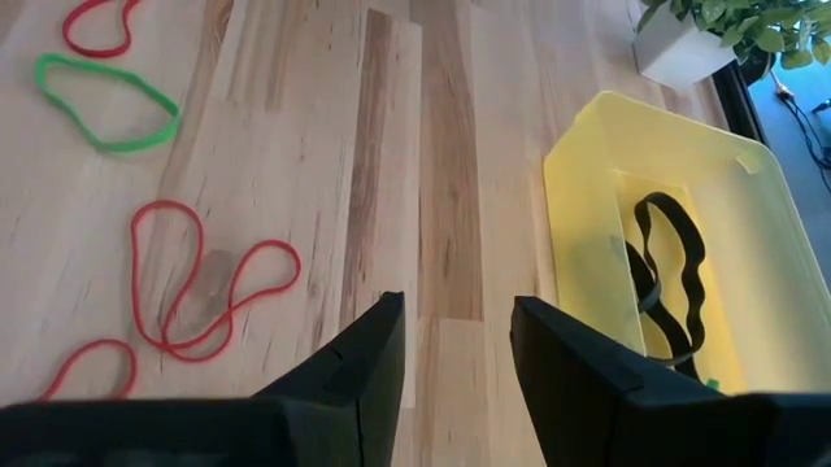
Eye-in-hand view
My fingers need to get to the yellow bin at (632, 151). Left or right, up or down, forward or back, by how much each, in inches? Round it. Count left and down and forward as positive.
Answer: (-6, 0, 9)
